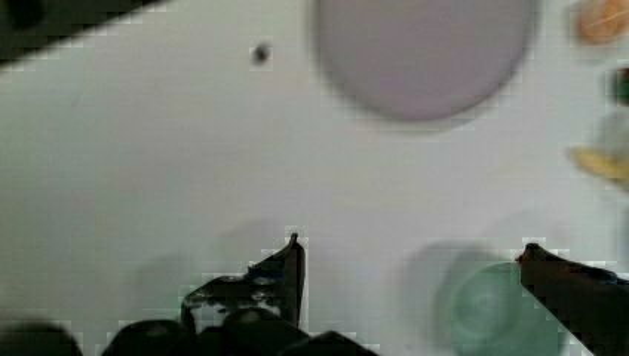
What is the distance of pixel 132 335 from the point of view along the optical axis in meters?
0.091

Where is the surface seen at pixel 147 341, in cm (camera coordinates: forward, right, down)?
(8.9, -3.3, 3.2)

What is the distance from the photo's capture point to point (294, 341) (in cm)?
8.8

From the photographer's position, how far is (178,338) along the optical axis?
0.299 feet

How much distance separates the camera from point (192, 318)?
0.346 feet

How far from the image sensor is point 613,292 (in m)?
0.126

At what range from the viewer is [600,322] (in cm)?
12.9

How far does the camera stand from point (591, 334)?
0.435 feet

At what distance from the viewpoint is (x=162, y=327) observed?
0.304ft

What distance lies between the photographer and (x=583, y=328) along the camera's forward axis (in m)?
0.136

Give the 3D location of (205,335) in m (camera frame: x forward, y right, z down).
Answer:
(0.100, -0.025, 0.035)
